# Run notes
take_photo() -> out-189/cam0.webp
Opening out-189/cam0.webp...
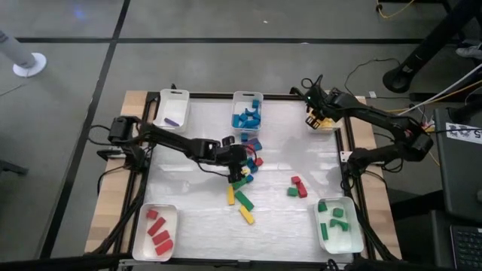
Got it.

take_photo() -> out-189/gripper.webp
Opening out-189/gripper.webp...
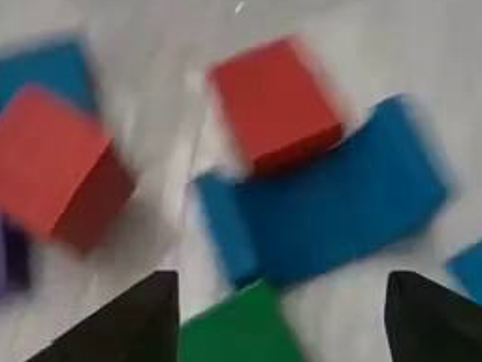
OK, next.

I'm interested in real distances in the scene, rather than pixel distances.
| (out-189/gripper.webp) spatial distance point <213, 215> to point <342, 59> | 3.1in |
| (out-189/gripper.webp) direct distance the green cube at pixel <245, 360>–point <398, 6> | 5.0in |
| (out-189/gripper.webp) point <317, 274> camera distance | 6.8in |
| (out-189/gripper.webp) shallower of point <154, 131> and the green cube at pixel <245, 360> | the green cube at pixel <245, 360> |
